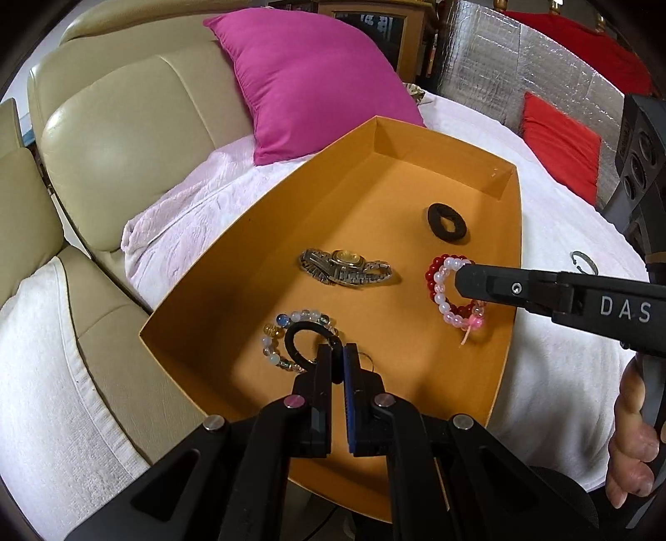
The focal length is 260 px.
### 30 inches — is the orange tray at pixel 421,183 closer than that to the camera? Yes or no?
yes

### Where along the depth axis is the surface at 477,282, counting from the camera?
about 4.6 inches

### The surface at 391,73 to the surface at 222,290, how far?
about 20.3 inches

